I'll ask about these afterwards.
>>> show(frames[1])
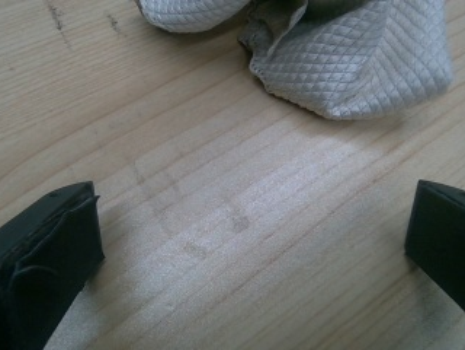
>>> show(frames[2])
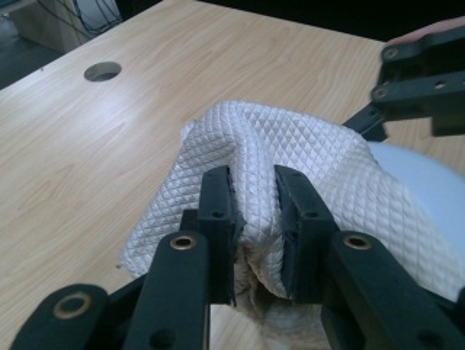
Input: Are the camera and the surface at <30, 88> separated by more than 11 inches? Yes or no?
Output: Yes.
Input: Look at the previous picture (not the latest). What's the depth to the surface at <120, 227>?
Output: Approximately 3.9 inches.
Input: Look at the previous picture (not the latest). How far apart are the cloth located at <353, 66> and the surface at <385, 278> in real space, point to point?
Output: Approximately 2.6 inches.
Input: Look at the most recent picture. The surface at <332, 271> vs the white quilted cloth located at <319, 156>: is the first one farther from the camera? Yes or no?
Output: No.
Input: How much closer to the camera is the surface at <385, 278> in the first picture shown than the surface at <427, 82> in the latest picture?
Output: 1.8 inches.
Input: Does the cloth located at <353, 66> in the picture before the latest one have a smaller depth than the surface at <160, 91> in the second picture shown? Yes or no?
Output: Yes.
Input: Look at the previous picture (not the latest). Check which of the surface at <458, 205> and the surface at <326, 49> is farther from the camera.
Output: The surface at <326, 49>.
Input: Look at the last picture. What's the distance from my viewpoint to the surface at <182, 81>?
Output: Approximately 15.5 inches.
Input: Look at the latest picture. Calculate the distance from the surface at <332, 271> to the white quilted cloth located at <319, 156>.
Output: Approximately 1.8 inches.
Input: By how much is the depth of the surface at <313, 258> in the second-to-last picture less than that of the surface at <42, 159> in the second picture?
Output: 8.3 inches.
